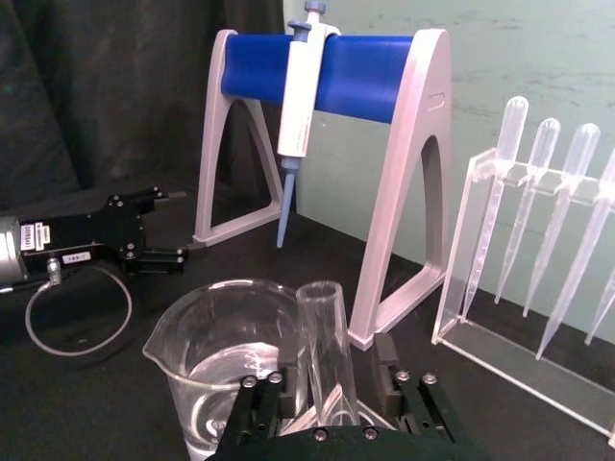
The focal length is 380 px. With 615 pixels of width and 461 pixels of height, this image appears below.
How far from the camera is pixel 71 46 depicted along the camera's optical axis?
62.6 centimetres

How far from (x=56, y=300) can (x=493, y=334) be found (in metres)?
0.48

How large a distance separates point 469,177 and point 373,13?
571 millimetres

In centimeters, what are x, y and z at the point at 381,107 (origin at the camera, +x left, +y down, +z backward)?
(-6.3, -10.5, -32.1)

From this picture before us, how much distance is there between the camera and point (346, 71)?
13.41 inches

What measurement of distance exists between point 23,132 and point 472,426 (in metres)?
0.76

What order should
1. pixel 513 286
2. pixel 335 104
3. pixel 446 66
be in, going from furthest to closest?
pixel 513 286 → pixel 335 104 → pixel 446 66

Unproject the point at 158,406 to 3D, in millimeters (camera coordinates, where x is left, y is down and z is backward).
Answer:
(124, 147, -314)

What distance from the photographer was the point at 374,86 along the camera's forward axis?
12.72 inches

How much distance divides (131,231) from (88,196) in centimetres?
42.4

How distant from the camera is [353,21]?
2.477 ft

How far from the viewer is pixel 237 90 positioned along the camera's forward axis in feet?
1.49

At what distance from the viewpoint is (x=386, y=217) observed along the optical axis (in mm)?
321

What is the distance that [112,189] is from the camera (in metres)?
0.72

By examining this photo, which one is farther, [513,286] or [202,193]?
[513,286]

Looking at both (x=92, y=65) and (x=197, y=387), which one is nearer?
(x=197, y=387)

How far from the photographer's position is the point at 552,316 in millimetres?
299

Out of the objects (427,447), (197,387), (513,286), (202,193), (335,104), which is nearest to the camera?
(427,447)

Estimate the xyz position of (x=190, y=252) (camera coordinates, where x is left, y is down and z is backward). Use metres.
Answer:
(0.111, 0.020, -0.363)

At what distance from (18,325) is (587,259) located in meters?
0.53

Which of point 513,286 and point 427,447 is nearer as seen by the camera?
point 427,447

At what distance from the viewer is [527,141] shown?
2.016ft

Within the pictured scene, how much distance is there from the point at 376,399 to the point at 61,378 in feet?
0.92
